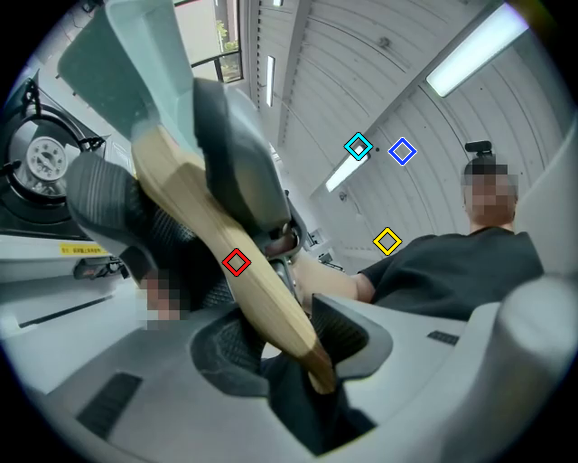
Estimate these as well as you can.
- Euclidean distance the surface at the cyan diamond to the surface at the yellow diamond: 1.69 metres
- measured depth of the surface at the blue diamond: 1.20 metres
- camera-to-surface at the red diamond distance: 0.05 metres
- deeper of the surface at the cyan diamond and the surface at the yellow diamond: The surface at the yellow diamond
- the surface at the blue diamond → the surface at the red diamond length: 2.02 metres
